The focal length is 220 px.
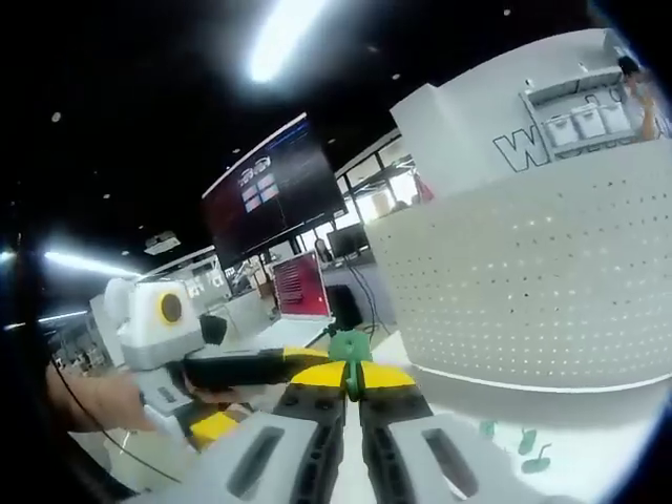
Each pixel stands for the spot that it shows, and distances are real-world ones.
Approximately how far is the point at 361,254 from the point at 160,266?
565.6 centimetres

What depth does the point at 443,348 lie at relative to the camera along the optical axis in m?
0.40

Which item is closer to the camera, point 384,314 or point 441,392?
point 441,392

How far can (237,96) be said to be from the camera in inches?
59.99

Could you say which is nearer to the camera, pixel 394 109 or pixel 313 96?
pixel 313 96

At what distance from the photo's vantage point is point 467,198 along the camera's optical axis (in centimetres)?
27.3

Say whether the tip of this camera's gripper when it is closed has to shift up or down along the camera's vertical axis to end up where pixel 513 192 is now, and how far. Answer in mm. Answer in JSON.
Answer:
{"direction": "up", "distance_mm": 138}

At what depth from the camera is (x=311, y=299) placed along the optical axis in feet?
2.54

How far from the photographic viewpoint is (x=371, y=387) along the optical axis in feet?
0.26

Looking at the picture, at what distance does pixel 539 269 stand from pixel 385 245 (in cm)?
28.7

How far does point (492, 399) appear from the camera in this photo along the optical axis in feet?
0.94

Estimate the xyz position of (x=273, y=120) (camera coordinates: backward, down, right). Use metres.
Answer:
(-2.175, -1.649, -0.913)

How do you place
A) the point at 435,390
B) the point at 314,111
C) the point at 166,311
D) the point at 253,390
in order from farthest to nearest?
the point at 314,111
the point at 435,390
the point at 253,390
the point at 166,311

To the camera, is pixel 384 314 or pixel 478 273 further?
pixel 384 314

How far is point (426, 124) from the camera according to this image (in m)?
2.34

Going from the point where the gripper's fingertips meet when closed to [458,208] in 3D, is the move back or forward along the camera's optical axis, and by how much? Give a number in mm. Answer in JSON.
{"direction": "forward", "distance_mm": 163}

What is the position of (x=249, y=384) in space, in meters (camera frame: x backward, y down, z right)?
(-0.154, 0.109, -0.086)

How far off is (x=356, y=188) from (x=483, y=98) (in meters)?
3.35

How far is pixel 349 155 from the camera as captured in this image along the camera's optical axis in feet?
13.60

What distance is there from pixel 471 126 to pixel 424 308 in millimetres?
2710

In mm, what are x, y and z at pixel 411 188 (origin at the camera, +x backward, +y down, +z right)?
(-3744, -1245, 1095)

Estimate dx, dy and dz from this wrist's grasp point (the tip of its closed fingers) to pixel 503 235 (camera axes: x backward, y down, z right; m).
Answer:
(-0.122, -0.086, 0.197)

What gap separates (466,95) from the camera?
6.200ft

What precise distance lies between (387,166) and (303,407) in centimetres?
432.9

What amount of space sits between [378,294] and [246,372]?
2.57 meters

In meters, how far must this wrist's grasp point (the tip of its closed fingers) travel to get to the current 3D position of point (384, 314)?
2.67

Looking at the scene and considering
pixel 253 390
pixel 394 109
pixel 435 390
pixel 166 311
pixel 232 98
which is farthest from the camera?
pixel 394 109
